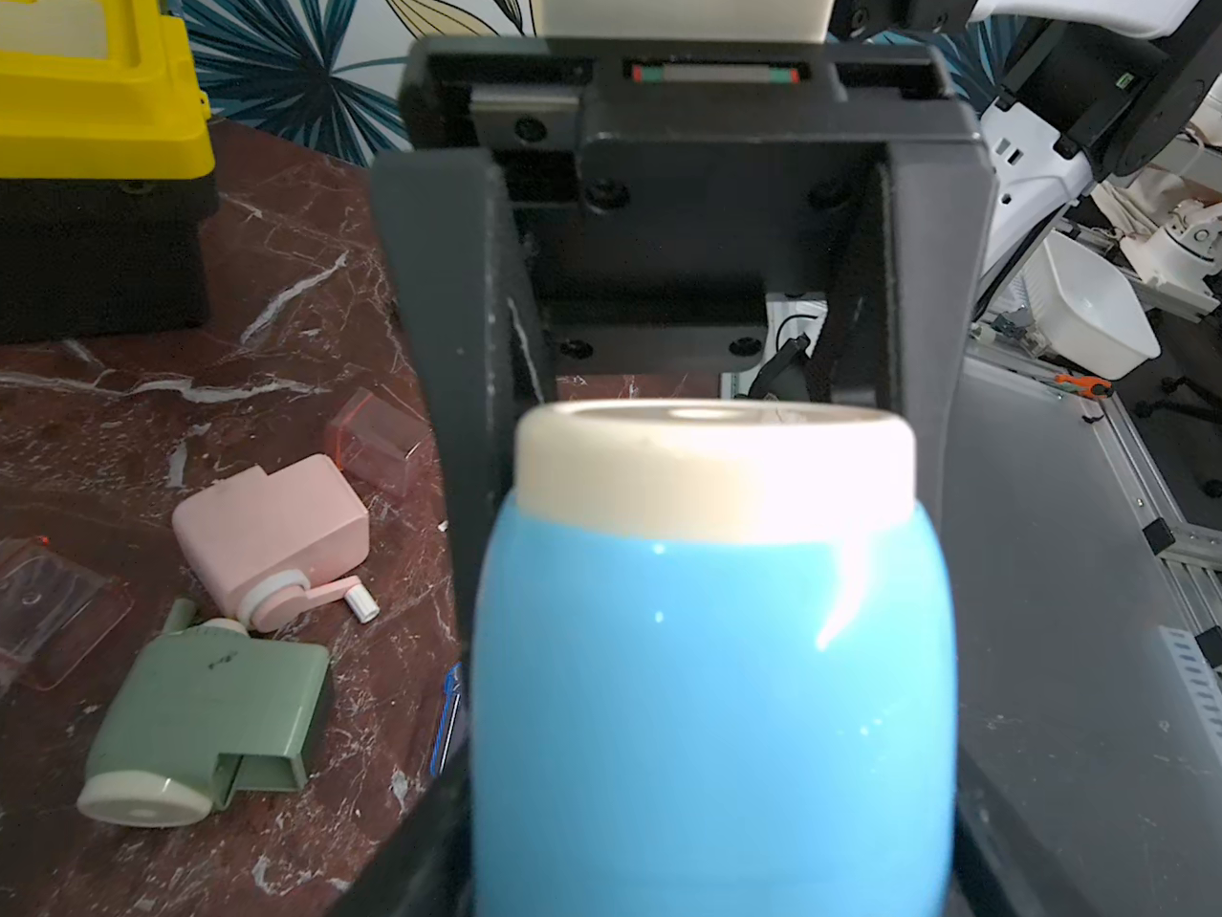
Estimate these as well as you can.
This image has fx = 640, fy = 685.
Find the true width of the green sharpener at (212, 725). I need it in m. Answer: Approximately 0.087 metres
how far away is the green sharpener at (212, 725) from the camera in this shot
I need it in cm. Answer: Approximately 28.8 centimetres
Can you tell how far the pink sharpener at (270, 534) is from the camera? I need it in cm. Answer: Approximately 35.1 centimetres
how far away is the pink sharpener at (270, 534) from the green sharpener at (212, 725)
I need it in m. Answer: Approximately 0.093 metres
